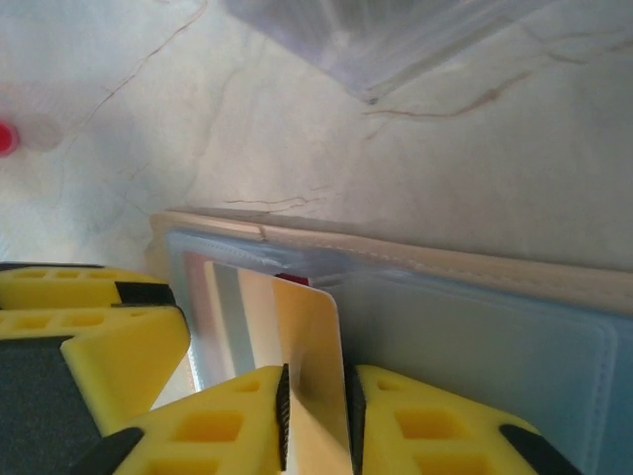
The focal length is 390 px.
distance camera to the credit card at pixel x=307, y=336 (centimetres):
9.5
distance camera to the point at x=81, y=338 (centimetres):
9.7
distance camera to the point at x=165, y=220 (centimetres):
14.0
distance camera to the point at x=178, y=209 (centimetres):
13.3
